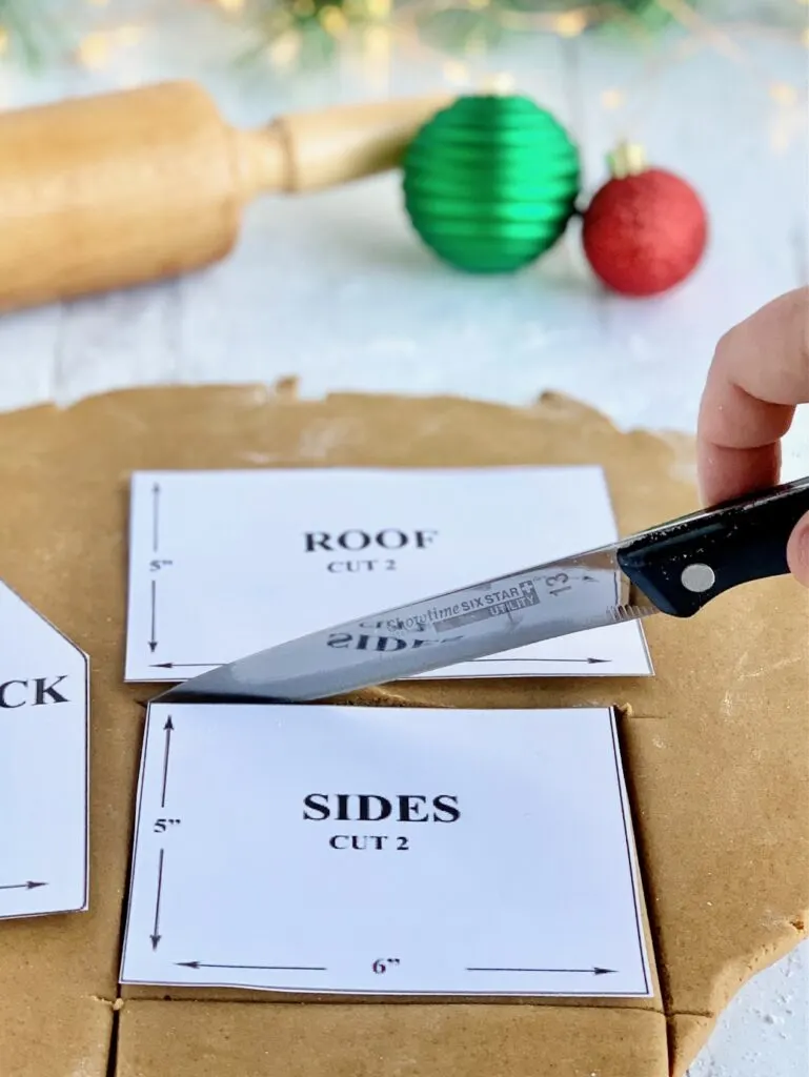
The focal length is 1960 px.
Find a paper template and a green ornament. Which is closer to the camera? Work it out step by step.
Paper template: at (384, 854), depth ≈ 62.6 cm
Green ornament: at (491, 183), depth ≈ 79.3 cm
Comparison: 62.6 < 79.3
Closer to the camera: paper template
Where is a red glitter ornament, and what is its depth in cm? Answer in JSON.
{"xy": [643, 227], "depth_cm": 79.1}
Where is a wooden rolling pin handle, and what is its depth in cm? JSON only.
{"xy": [328, 145], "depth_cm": 83.3}
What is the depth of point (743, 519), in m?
0.595
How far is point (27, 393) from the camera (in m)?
0.782
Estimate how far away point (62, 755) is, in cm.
64.2
